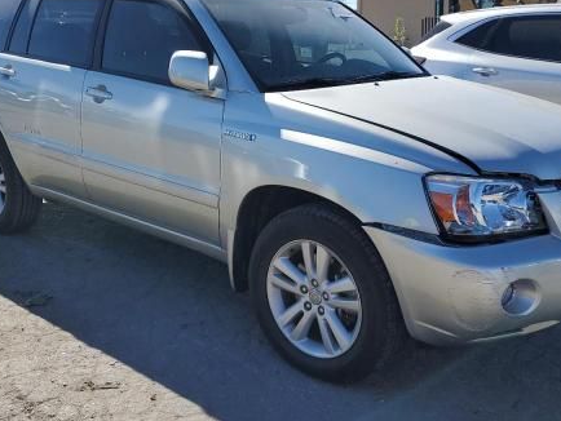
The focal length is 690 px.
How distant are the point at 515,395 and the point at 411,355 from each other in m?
0.52

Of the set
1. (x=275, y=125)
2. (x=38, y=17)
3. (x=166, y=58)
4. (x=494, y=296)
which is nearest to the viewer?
(x=494, y=296)

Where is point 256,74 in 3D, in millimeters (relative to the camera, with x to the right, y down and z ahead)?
(-119, -679, 3385)

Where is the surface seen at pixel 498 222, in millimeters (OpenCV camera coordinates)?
(848, 47, 2664)

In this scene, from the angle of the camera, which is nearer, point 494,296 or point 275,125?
point 494,296

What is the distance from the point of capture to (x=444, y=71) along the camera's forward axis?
6.86 metres

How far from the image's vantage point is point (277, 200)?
3.31 meters

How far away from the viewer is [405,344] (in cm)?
308

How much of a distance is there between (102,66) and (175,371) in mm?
1820

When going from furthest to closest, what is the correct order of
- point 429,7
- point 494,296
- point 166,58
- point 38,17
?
point 429,7
point 38,17
point 166,58
point 494,296

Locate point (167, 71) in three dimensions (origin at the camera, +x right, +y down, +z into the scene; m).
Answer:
(-0.61, -0.75, 3.67)

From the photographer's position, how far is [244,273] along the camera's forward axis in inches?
137

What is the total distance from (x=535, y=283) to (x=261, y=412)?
1.24m

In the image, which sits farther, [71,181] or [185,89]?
[71,181]

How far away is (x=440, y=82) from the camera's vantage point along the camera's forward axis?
391 centimetres

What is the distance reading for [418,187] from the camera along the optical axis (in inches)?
105

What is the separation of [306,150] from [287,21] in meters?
1.33

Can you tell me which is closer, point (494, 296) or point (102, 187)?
point (494, 296)

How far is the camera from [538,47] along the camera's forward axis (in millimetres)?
6517

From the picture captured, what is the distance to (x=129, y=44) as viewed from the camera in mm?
3898

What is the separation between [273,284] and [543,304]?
1193 millimetres

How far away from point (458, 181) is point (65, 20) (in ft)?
9.46

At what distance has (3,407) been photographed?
296cm
